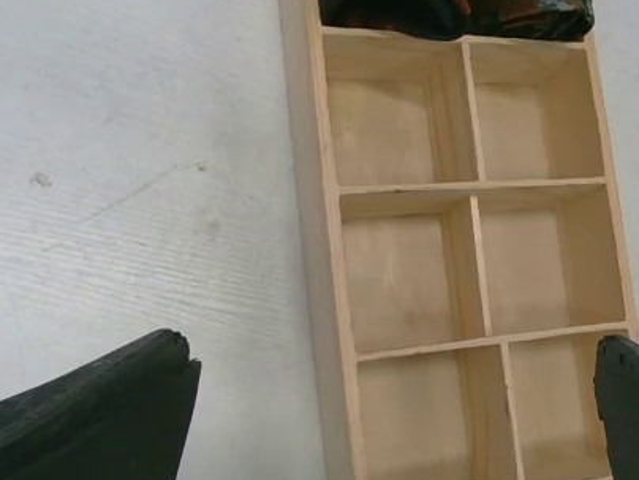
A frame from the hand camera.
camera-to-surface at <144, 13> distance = 36.0 cm
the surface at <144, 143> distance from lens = 34.9 cm
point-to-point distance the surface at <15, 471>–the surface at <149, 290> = 25.1 cm
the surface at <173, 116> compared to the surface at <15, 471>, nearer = The surface at <15, 471>
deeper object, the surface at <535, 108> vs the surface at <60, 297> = The surface at <535, 108>
